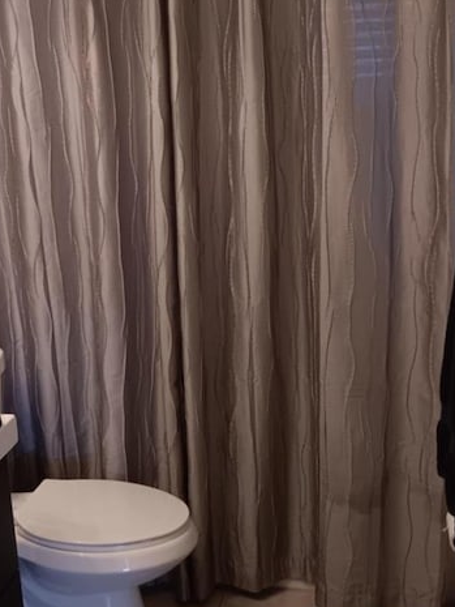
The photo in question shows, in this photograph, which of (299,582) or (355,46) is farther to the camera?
(299,582)

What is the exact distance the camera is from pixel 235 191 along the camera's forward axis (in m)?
2.33

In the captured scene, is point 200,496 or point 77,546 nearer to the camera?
point 77,546

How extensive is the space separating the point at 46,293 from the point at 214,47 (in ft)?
2.70

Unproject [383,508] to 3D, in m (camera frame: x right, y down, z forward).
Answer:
(0.43, 0.57, 2.46)

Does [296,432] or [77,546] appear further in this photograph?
[296,432]

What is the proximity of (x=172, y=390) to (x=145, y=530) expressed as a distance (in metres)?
0.42

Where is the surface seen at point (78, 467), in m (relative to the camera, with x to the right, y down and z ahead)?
(-0.45, 0.49, 2.56)

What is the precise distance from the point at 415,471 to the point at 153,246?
939 millimetres

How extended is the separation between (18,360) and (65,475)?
0.38 metres

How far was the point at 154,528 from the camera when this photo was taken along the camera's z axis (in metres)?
2.17

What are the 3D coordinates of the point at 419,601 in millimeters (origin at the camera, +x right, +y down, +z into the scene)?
(532, 830, 2479)

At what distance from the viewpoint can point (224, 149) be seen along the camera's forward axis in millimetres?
2315

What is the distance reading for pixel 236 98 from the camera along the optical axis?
2267 mm

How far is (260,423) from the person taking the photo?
2457mm

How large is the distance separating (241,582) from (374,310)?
3.12 feet

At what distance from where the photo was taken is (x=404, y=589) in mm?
2491

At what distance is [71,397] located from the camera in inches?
98.8

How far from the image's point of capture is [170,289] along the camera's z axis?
2350 millimetres

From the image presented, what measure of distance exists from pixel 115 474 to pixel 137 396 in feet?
0.78

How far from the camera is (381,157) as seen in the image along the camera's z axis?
221 cm
